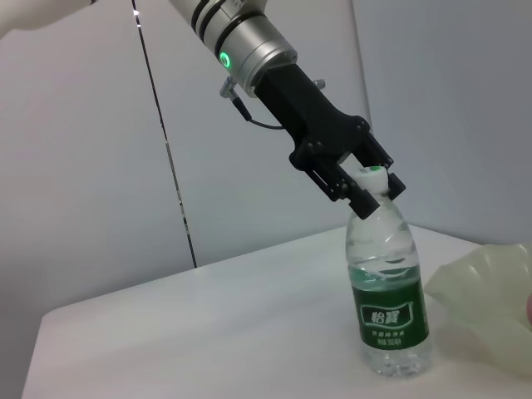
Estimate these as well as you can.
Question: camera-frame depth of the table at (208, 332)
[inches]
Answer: approx. 23.3 inches

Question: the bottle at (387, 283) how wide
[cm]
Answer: approx. 6.0 centimeters

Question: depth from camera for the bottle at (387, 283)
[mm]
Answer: approx. 417 millimeters

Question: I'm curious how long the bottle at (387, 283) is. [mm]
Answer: approx. 182 millimeters

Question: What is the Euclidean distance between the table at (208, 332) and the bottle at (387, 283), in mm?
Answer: approx. 259 millimeters

